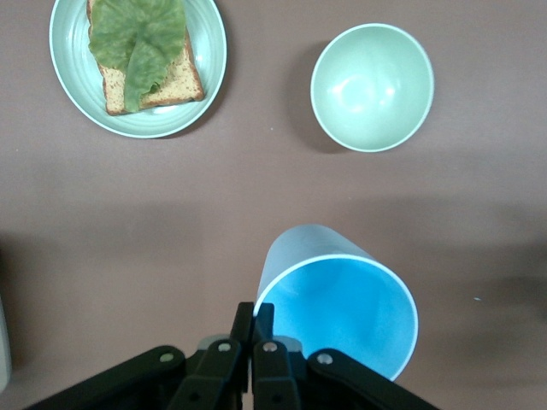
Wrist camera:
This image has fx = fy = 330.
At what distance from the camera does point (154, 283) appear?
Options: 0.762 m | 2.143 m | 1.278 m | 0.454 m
0.454 m
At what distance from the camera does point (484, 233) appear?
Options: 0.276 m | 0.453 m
0.453 m
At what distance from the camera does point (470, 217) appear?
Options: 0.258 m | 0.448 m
0.448 m
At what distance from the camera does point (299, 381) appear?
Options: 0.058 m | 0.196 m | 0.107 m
0.107 m
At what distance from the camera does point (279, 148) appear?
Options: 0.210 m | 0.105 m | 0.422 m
0.422 m
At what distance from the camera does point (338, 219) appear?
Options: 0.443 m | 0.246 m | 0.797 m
0.443 m
